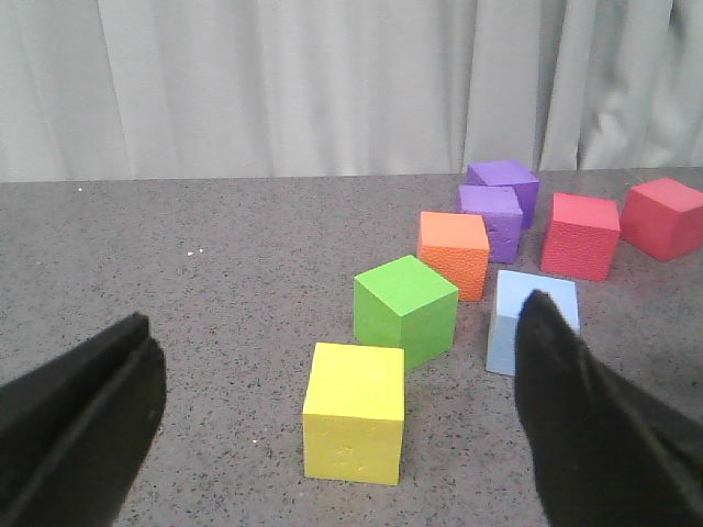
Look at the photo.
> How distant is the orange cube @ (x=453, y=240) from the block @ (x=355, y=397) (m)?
About 0.204 m apart.
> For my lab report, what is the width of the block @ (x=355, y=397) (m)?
Maybe 0.059 m.
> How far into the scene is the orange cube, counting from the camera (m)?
I'd estimate 0.484 m.
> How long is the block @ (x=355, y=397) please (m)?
Somewhere around 0.083 m.
